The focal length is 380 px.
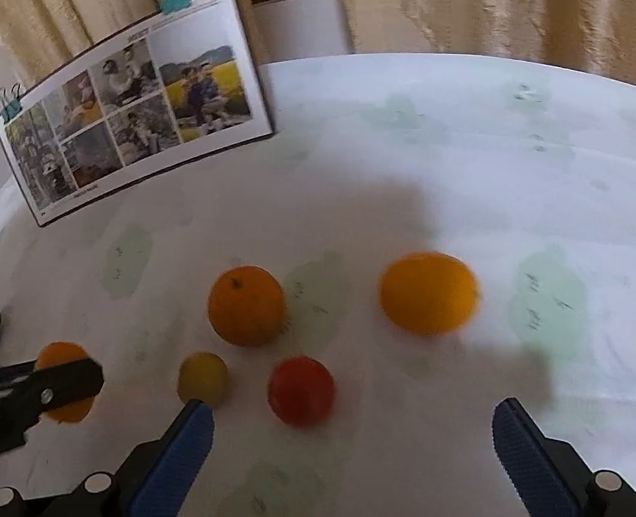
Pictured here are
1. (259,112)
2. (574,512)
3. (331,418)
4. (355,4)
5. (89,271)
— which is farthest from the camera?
(355,4)

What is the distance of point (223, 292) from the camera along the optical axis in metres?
0.175

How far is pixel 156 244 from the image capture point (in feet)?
0.862

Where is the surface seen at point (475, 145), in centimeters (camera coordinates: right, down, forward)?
(11.0, -8.4, 24.7)

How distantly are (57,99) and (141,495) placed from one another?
0.371 metres

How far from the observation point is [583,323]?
0.148 metres

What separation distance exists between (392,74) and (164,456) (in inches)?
13.45

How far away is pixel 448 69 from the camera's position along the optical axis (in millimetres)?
302

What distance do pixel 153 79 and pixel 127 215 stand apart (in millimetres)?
120

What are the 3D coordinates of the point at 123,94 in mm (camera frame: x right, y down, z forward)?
(-176, -151, 288)

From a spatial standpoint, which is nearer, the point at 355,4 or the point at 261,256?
the point at 261,256

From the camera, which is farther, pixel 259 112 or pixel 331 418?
pixel 259 112

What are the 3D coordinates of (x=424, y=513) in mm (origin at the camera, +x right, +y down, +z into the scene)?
(40, 98, 118)

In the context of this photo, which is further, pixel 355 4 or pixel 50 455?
pixel 355 4

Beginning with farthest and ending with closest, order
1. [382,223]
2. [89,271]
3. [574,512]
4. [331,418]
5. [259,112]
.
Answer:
[259,112] > [89,271] > [382,223] > [331,418] > [574,512]

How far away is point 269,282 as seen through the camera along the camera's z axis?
18.0 centimetres

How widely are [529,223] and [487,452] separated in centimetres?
13.1

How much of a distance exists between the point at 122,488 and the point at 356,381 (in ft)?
0.381

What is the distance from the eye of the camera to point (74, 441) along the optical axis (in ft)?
0.573

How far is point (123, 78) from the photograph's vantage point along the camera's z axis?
28.0cm

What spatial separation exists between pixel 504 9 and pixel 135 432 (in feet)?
1.824

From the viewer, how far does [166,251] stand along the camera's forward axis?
0.834ft

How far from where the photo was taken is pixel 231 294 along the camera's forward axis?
0.173 meters
